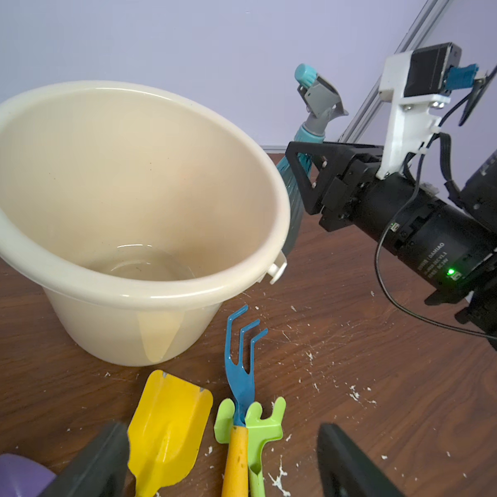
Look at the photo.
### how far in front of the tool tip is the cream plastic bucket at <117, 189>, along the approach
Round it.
10 inches

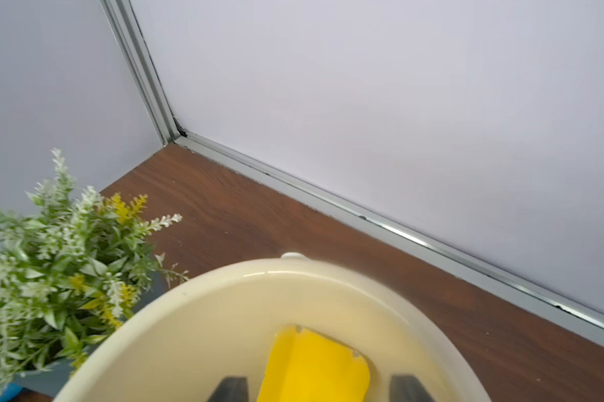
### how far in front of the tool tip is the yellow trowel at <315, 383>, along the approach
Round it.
3 inches

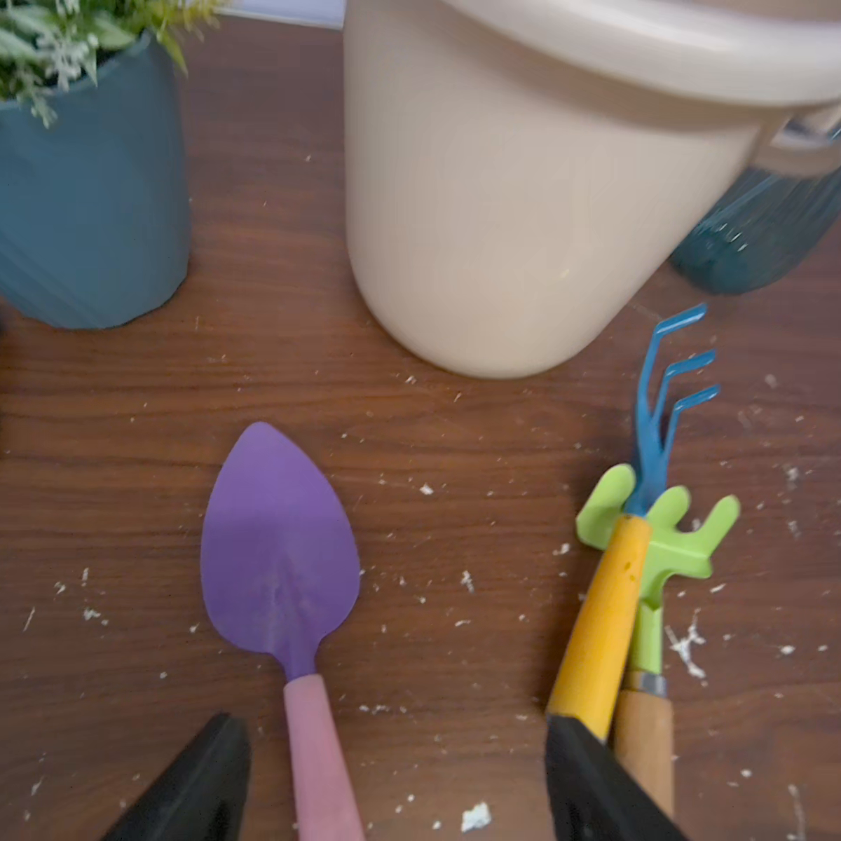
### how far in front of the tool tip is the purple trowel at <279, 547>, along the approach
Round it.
5 inches

